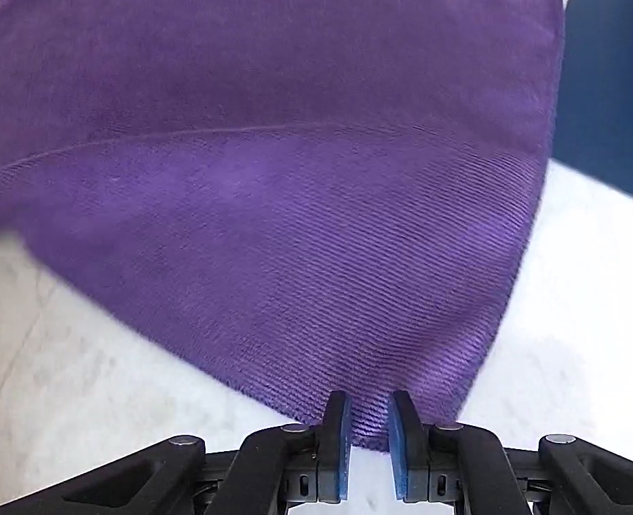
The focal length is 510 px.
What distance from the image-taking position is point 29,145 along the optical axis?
0.759 ft

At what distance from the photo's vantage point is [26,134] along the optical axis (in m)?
0.236

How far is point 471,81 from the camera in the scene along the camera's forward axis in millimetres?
222

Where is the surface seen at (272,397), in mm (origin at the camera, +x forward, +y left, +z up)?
(162, 15, -46)

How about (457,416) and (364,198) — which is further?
(364,198)

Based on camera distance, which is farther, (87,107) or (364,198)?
(87,107)

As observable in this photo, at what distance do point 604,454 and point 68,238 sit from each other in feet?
0.692

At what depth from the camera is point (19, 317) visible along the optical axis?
0.193 metres

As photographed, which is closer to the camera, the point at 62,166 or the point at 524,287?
the point at 524,287

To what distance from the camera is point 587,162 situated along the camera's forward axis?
20.1 cm

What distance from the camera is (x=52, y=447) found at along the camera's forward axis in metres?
0.169

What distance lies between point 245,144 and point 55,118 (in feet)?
0.377

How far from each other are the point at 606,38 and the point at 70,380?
0.319 m

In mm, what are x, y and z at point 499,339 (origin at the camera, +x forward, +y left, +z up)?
(171, -65, -29)

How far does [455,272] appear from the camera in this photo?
0.587ft

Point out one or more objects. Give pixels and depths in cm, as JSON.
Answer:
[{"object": "towel", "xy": [256, 128], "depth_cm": 21.7}]

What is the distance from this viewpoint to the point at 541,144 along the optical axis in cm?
20.2

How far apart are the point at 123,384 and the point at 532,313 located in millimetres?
155
